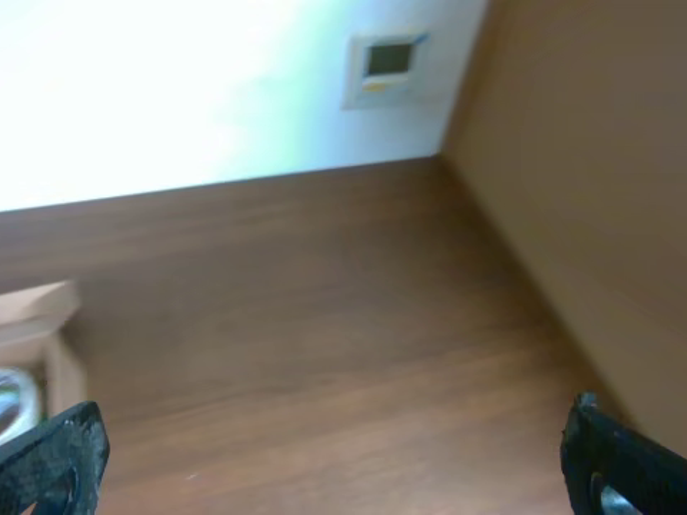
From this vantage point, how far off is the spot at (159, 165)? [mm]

About 772 millimetres.

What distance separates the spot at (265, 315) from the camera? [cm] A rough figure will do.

Maybe 67 centimetres.

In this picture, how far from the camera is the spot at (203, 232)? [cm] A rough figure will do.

Approximately 76 centimetres.

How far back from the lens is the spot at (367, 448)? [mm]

I'd say 560 millimetres.

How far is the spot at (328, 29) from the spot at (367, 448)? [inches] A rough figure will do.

It's about 23 inches.

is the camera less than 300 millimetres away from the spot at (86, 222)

no

